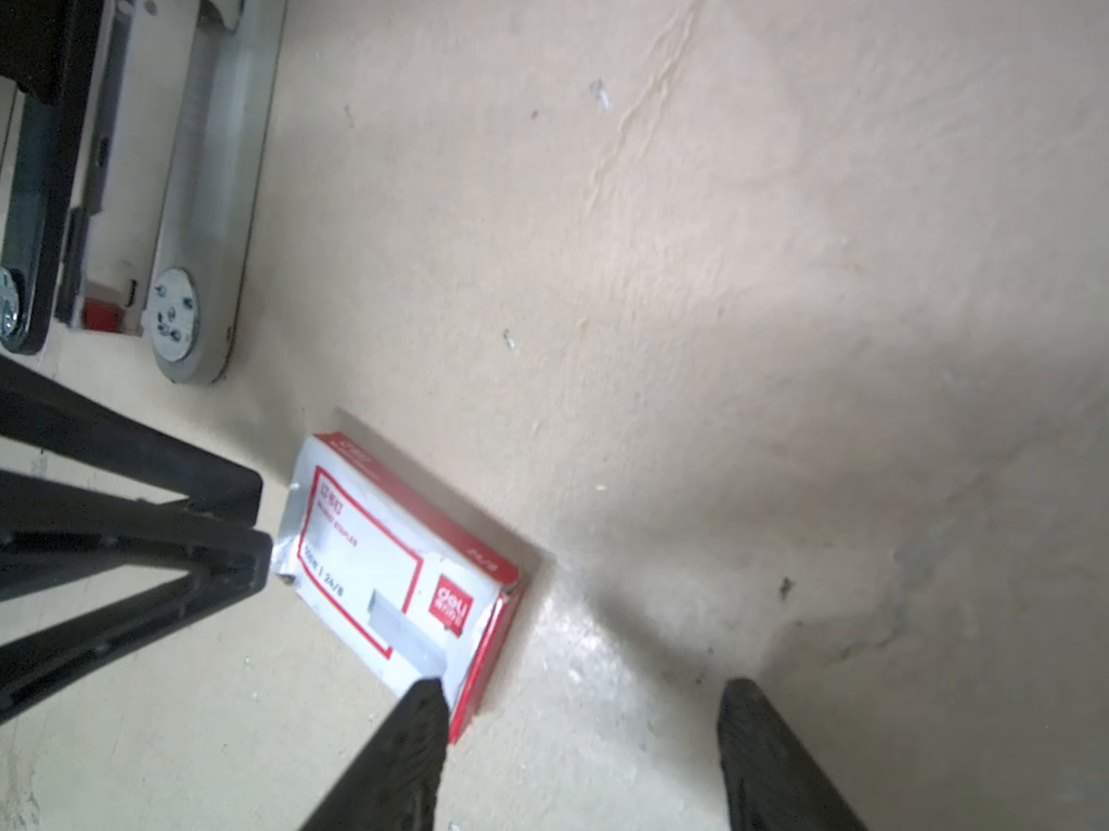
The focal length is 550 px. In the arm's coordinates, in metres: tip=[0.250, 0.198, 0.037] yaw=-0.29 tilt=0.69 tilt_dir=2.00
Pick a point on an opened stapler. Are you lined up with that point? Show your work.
Opened stapler: at (184, 180)
Going straight down, the gripper lands at: (628, 668)
Error right in the image ≈ -0.141 m
Error up in the image ≈ 0.120 m
Image right, in the arm's axes = (cos(yaw), sin(yaw)) = (cos(-0.29), sin(-0.29)) = (0.958, -0.286)
Image up, in the arm's axes = (-sin(yaw), cos(yaw)) = (0.286, 0.958)
Move = error right * image right + error up * image up = -0.141 * (0.958, -0.286) + 0.120 * (0.286, 0.958) = (-0.101, 0.155) m
Goal = tip + move = (0.250, 0.198) + (-0.101, 0.155) = (0.149, 0.353) m
Distance to move = sqrt((-0.101)^2 + 0.155^2) = 0.185 m
Lined up (within 0.02 m)? 0.185 >= 0.02, so no
